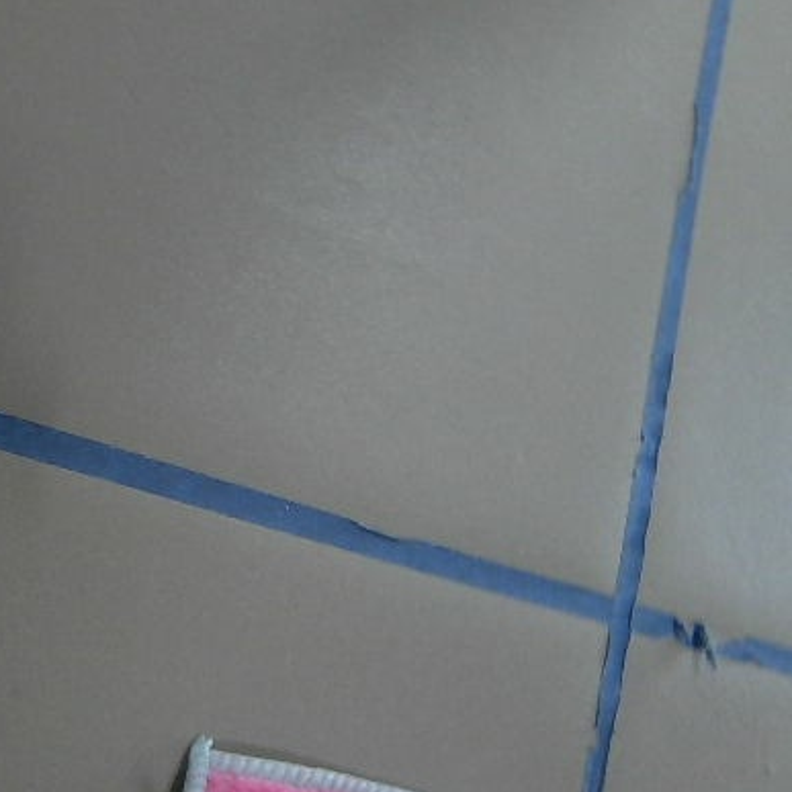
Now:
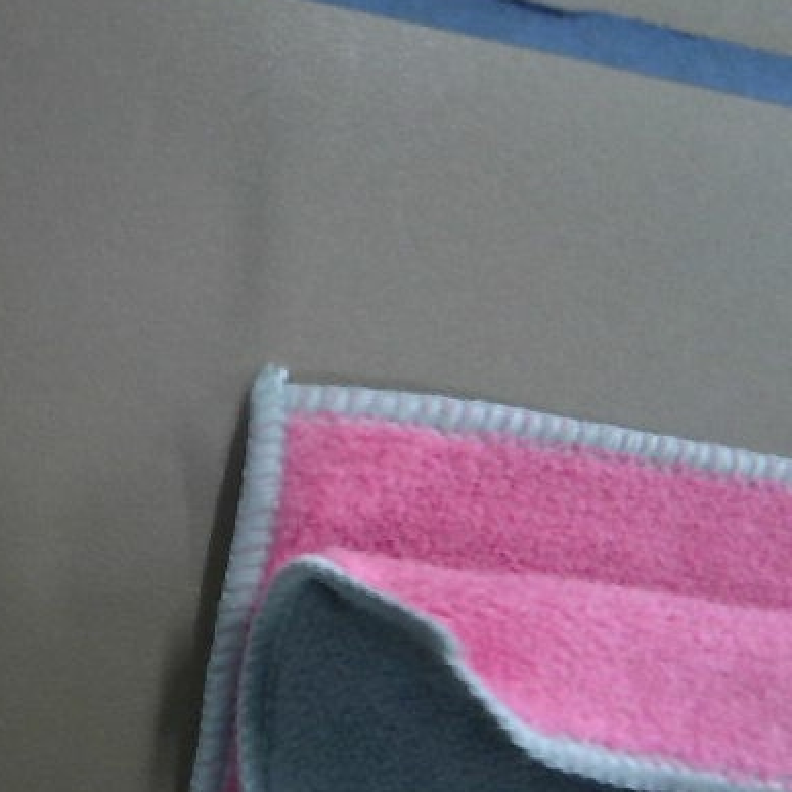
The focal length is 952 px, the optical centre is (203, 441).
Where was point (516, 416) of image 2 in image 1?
[341, 779]
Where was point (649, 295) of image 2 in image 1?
[427, 708]
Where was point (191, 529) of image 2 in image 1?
out of view
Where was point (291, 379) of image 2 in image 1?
[214, 746]
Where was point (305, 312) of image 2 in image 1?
[226, 704]
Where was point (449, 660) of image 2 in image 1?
out of view
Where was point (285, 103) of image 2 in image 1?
[232, 581]
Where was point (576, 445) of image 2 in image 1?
out of view
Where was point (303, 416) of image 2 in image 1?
[218, 772]
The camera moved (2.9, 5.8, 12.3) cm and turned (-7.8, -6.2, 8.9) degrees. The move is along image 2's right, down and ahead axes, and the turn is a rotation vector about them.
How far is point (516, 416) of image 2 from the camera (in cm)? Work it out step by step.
Same point in image 1: (341, 779)
Lens distortion: small
With the camera's turn undone = (341, 779) rotated by (7.8, 6.2, -8.9) degrees = (482, 613)
Parallax in y = 613 - 416 = 197 px
Pixels from centre = 613 - 441 = 172 px
Depth = (focal length * move down - pixels from centre * move ahead) / parallax = (952 * 5.8 - 172 * 12.3) / 197 = (5521.6 - 2115.6) / 197 = 3406 / 197 = 17.3 cm
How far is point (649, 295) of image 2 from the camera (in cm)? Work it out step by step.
Same point in image 1: (427, 708)
Lens distortion: small
With the camera's turn undone = (427, 708) rotated by (7.8, 6.2, -8.9) degrees = (561, 534)
Parallax in y = 534 - 295 = 239 px
Pixels from centre = 534 - 441 = 93 px
Depth = (focal length * move down - pixels from centre * move ahead) / parallax = (952 * 5.8 - 93 * 12.3) / 239 = (5521.6 - 1143.9) / 239 = 4377.7 / 239 = 18.3 cm
